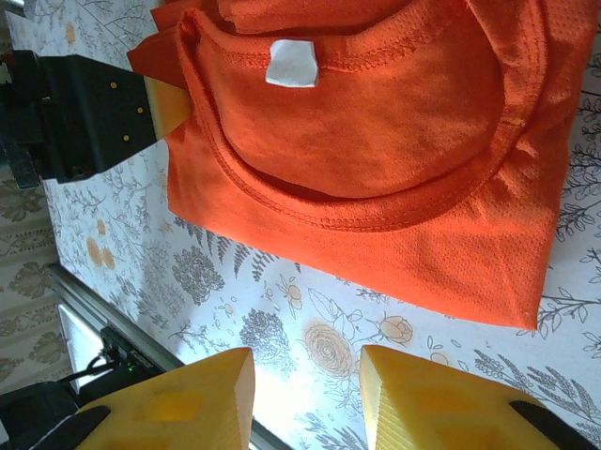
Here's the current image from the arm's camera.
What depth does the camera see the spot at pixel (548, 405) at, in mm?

159 mm

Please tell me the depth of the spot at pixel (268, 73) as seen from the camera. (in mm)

152 mm

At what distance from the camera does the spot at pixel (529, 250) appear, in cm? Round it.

12 cm

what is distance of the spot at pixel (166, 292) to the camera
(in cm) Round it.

36 cm

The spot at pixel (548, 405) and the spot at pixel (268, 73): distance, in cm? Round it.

19 cm

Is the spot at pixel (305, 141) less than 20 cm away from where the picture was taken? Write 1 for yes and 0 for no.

1

